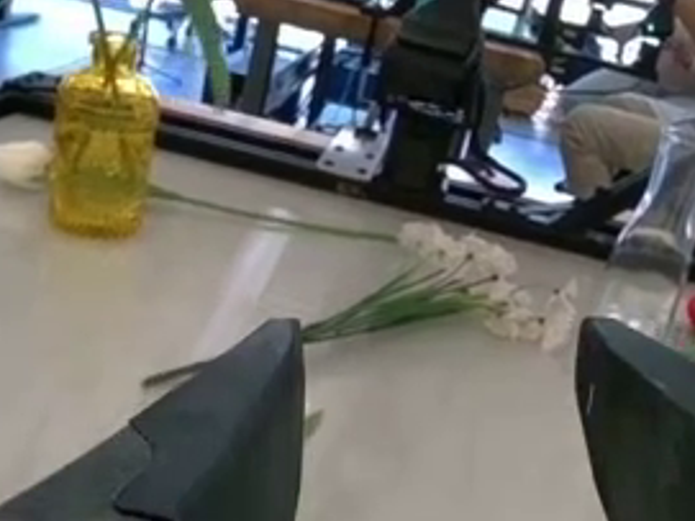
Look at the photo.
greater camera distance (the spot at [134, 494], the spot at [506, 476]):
The spot at [506, 476].
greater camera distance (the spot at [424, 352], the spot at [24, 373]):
The spot at [424, 352].
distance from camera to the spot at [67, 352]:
42.0 cm.
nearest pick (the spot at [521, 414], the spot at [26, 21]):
The spot at [521, 414].
